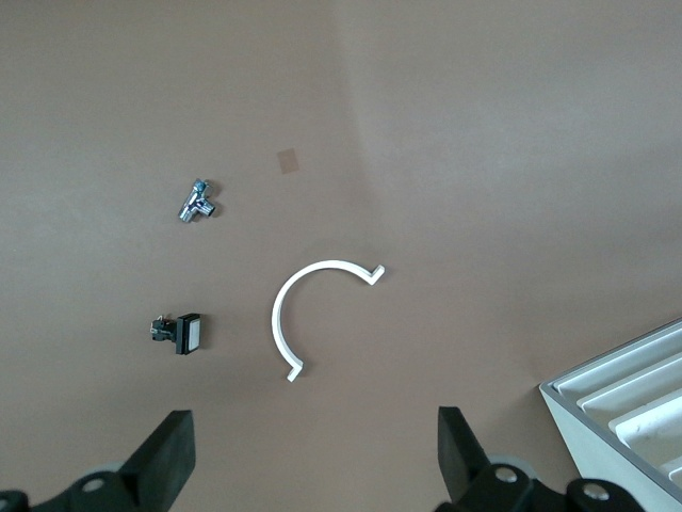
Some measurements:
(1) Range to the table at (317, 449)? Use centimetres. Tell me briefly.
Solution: Depth: 58.9 cm.
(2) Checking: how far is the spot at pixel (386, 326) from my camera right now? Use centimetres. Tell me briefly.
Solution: 57.5 cm from the camera.
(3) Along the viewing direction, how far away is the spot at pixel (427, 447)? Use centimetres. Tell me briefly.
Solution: Approximately 59.0 cm.
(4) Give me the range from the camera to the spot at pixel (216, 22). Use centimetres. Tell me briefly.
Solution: That's 53.6 cm.
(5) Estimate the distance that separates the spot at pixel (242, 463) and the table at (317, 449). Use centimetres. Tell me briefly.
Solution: It comes to 10.9 cm.
